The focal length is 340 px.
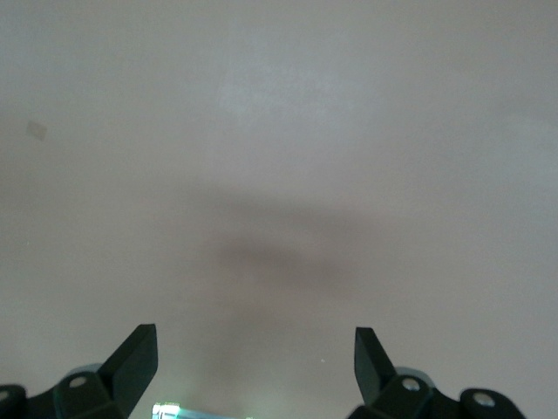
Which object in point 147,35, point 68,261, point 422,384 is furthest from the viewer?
point 68,261

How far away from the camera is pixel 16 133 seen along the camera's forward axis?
1.746 feet

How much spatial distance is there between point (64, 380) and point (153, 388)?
0.586 m

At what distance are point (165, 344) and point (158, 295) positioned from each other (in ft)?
0.319

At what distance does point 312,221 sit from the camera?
1.846 feet

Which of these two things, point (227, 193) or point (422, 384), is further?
point (227, 193)

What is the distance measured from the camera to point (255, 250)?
1.882ft

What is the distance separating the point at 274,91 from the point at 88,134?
0.994ft

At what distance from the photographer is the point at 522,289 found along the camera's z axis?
0.588 m

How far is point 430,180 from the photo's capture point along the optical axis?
547mm

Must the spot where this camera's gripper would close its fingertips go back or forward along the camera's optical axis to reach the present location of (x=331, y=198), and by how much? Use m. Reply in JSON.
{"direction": "forward", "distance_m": 0.390}

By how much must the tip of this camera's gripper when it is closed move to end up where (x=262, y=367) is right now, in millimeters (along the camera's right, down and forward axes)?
(-23, 231, 459)

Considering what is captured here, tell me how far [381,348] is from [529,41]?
58.8 cm

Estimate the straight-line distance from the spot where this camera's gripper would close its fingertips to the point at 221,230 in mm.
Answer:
413

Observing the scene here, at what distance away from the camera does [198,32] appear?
1.640 feet

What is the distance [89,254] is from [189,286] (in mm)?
180

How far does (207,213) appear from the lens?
1.836 ft

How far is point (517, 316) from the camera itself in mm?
599

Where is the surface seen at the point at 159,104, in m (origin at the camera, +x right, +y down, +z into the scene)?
(-0.190, -0.166, 0.523)

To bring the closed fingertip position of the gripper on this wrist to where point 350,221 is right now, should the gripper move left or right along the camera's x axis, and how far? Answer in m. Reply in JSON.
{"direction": "right", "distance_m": 0.125}

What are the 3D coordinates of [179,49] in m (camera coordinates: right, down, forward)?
(-0.154, -0.243, 0.505)

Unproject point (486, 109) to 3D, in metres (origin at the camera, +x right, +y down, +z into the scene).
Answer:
(0.322, -0.158, 0.523)

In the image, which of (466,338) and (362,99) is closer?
(362,99)

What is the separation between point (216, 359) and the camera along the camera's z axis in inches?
24.39

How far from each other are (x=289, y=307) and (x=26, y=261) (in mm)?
463

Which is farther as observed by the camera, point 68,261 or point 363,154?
point 68,261

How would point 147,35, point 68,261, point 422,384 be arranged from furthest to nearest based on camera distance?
point 68,261
point 147,35
point 422,384
